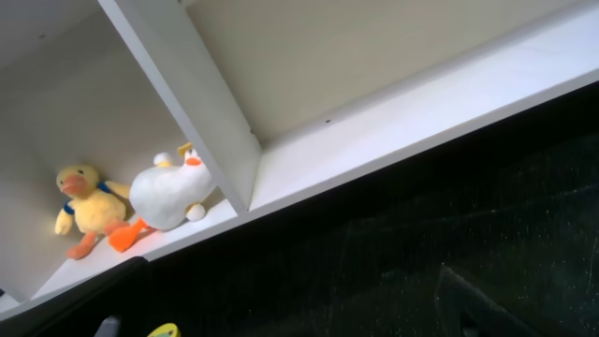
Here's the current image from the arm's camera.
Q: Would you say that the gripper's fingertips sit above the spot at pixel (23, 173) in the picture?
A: No.
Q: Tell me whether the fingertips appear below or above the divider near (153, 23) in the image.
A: In the image, the fingertips are below the divider near (153, 23).
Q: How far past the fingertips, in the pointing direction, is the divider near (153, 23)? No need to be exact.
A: About 26 cm, forward only.
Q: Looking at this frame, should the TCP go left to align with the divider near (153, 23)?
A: yes
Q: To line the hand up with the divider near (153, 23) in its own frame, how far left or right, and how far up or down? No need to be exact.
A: The gripper should go 15 cm to the left and 6 cm up.
